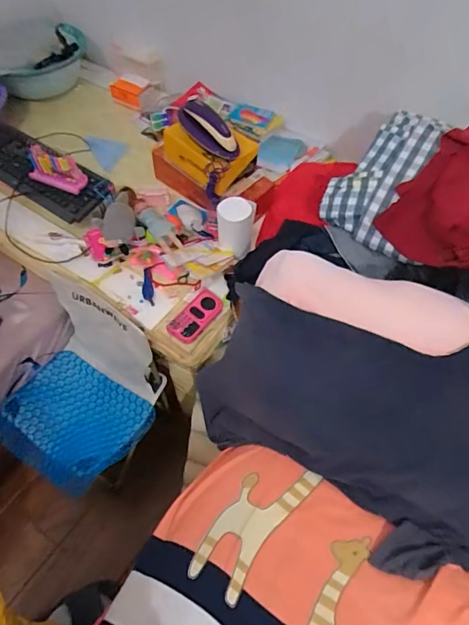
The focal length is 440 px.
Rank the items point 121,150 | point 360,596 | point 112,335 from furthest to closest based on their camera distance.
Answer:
1. point 121,150
2. point 112,335
3. point 360,596

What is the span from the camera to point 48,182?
119.1 centimetres

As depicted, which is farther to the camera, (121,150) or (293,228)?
(121,150)

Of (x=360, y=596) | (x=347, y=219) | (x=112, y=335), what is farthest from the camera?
(x=112, y=335)

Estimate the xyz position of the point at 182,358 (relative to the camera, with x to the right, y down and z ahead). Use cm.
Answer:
(-11.5, 10.2, 96.2)

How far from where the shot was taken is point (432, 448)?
77.3cm

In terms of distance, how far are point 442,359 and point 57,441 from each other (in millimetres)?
930

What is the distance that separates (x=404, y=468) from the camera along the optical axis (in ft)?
2.60

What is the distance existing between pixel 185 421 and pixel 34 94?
4.325 ft

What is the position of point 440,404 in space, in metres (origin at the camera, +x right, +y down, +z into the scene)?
(0.358, 0.161, 0.761)

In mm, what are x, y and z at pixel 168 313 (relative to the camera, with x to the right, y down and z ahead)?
(-153, 2, 1017)

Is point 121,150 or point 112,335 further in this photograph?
point 121,150

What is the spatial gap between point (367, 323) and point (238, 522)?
0.43 m

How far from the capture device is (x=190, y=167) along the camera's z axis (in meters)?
1.16

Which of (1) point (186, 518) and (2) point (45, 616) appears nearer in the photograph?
(1) point (186, 518)

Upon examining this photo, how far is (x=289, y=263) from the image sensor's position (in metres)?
0.85

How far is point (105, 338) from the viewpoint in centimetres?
116.5

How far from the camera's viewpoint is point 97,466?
1067mm

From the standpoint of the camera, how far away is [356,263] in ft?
3.38

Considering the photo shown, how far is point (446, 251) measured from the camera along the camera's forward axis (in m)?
0.88

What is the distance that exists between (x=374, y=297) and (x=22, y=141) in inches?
42.16

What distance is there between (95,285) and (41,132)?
71.8cm

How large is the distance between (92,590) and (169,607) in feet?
1.73
